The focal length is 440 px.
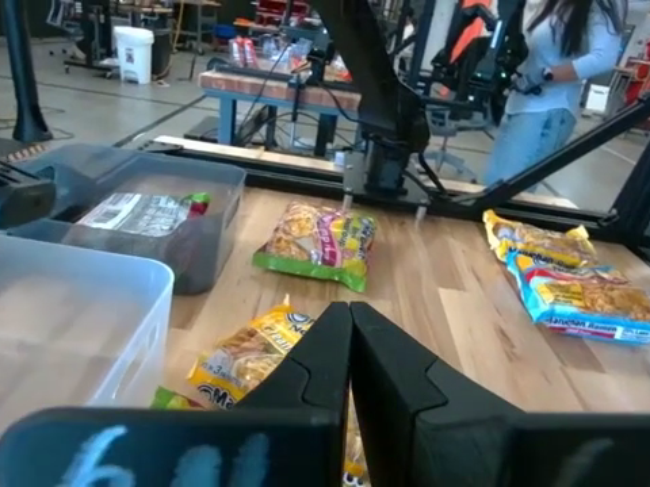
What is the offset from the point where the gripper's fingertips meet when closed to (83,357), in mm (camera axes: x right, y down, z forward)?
(-180, 62, 197)

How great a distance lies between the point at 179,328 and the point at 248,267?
0.116 meters

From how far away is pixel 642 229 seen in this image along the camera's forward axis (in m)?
0.637

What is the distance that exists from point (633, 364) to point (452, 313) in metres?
0.162

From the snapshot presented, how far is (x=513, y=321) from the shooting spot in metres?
0.434

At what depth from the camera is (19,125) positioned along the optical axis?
3.148 m

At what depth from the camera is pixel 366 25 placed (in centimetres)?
44.3

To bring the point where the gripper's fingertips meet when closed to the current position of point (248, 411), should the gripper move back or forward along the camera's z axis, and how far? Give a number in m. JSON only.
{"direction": "back", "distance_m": 0.075}

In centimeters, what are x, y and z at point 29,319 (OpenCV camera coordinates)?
(-23.0, 6.0, 33.1)

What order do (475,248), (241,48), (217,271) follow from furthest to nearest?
(241,48) → (475,248) → (217,271)

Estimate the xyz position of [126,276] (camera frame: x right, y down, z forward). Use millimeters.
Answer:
(-124, 21, 269)

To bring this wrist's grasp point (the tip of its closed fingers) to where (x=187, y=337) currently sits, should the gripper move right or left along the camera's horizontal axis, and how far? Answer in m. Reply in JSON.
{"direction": "left", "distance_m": 0.116}

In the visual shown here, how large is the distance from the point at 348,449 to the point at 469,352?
0.181 meters

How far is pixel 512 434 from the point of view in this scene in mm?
38

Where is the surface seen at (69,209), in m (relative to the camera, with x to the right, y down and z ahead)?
(-0.281, -0.038, 0.472)

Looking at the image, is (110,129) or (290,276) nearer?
(290,276)

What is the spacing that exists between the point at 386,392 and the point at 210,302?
1.110ft

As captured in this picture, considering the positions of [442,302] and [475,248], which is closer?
[442,302]

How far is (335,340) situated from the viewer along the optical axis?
0.082 meters

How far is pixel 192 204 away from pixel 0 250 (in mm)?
215

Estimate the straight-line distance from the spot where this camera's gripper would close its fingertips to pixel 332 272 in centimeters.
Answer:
33.1

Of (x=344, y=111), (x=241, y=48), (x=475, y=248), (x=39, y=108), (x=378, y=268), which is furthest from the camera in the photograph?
(x=39, y=108)

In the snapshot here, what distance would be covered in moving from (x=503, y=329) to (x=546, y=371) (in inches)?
2.22

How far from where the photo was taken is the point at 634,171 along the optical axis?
24.90 inches

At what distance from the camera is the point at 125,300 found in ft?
0.923

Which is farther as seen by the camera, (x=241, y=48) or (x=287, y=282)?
(x=241, y=48)

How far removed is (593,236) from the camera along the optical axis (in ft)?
2.155
